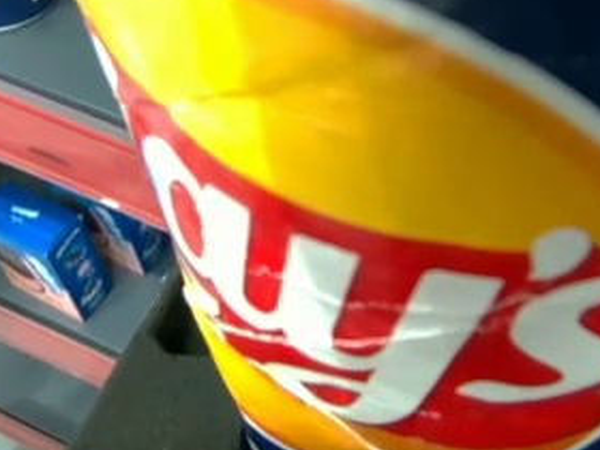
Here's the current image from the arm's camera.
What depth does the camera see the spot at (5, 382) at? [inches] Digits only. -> 44.6
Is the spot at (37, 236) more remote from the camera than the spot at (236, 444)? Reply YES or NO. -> YES
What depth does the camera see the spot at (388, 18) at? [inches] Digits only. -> 1.5
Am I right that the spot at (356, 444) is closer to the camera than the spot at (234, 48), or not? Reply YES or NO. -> NO
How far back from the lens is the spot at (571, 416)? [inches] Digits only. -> 2.5
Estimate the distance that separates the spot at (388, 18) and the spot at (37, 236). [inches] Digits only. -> 26.4
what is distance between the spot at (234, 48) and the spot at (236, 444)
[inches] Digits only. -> 2.1
